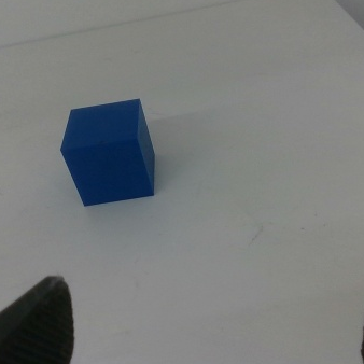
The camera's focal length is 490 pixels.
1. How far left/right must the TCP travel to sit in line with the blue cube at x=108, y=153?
Approximately 2.4 in to the left.
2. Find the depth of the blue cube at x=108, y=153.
It's roughly 12.4 in from the lens.
